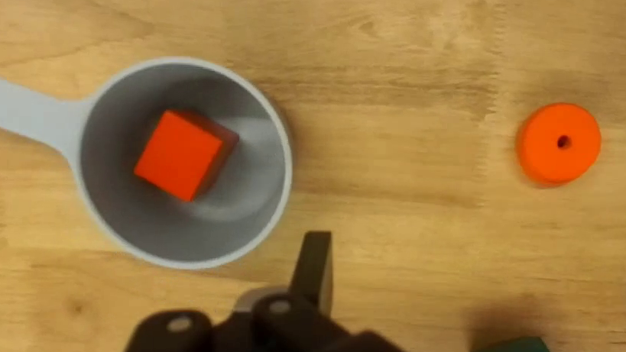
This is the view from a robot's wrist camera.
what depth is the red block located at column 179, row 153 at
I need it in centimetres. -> 25.2
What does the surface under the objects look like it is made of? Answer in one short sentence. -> The surface looks like it is made of wood.
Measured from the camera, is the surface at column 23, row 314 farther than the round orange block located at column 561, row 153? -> Yes.
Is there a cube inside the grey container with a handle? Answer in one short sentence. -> Yes, there is a cube inside it.
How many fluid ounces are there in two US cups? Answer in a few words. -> 16 fluid ounces
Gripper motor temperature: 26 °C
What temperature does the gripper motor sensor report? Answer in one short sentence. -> The gripper motor sensor reports 26 °C.
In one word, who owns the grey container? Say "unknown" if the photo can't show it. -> Unknown
